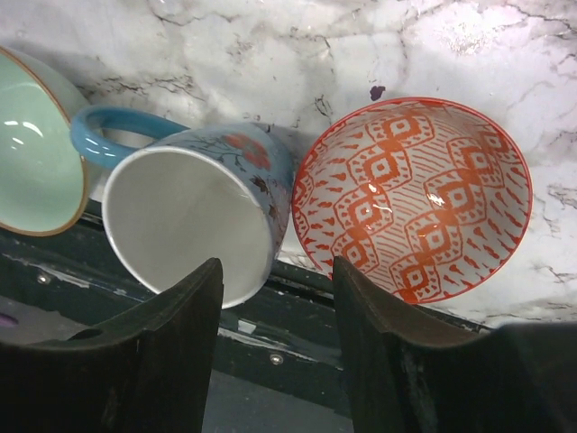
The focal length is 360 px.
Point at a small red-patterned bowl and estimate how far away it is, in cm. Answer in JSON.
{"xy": [413, 188], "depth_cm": 22.3}
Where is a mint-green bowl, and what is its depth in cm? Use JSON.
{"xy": [47, 180], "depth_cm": 25.4}
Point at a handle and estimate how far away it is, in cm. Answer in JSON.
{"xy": [101, 151], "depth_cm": 16.3}
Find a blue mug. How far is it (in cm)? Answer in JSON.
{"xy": [191, 198], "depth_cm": 20.9}
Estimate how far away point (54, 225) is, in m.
0.229
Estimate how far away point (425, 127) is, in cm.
19.6
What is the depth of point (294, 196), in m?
0.190
